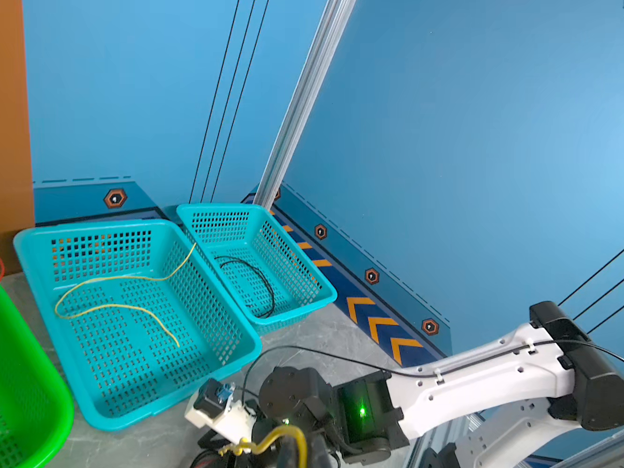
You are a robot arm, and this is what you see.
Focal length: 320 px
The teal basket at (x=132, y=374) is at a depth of 51.0 cm.
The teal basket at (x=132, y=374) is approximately 25.9 cm in width.
